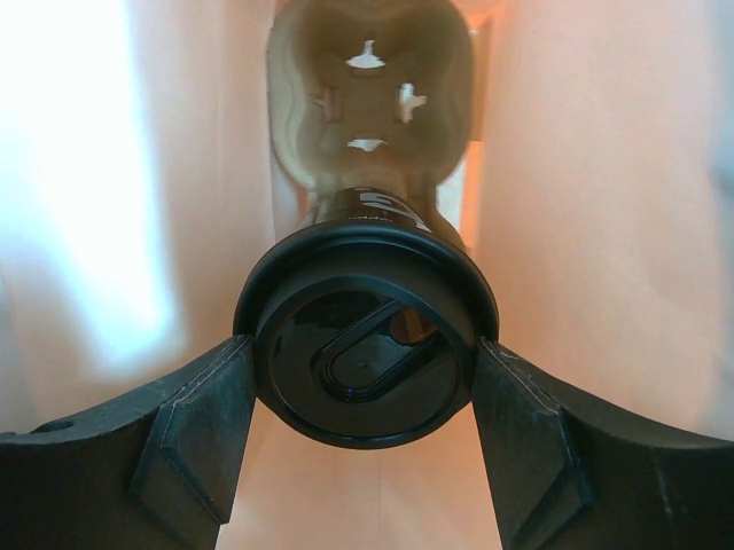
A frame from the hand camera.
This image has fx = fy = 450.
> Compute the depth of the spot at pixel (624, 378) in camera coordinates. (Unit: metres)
roughly 0.234 m
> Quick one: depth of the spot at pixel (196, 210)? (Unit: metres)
roughly 0.249 m
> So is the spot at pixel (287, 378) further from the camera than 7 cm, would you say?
yes
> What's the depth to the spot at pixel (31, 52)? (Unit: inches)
roughly 7.5 in
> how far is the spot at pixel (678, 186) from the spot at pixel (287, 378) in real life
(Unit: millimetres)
roughly 181 mm
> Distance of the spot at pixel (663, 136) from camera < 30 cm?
yes
